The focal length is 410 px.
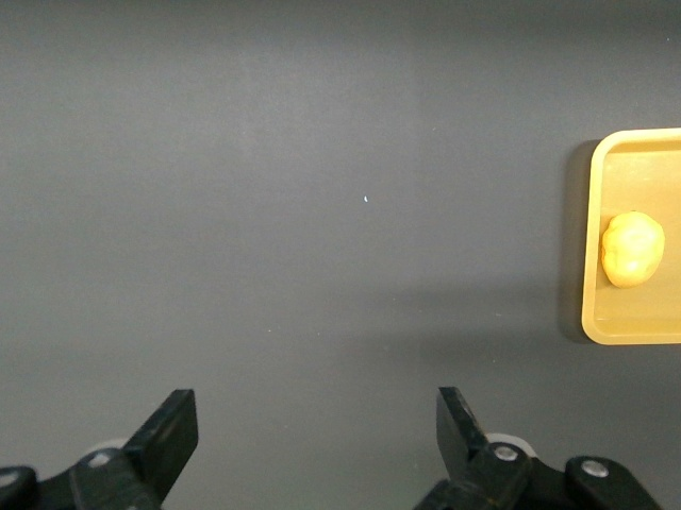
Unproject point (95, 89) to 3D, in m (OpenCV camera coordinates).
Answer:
(-0.312, -0.214, 0.513)

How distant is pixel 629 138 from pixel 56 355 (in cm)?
79.1

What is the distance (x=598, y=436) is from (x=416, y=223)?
0.389m

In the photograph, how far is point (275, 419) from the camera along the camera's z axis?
1.889ft

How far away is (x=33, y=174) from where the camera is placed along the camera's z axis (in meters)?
0.533

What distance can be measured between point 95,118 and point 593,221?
2.065 feet

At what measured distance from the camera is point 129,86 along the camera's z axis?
0.511 metres

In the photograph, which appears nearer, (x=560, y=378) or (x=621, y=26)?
(x=621, y=26)

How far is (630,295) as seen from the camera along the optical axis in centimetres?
52.8

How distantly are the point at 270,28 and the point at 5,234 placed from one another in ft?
1.452

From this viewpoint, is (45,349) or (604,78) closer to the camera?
(604,78)

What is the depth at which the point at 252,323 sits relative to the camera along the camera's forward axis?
0.554 metres

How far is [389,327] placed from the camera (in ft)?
1.800

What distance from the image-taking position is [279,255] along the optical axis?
53.8 centimetres

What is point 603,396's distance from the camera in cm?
55.3

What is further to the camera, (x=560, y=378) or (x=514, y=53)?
(x=560, y=378)

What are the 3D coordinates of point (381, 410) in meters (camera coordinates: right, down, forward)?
(0.052, 0.209, 0.568)
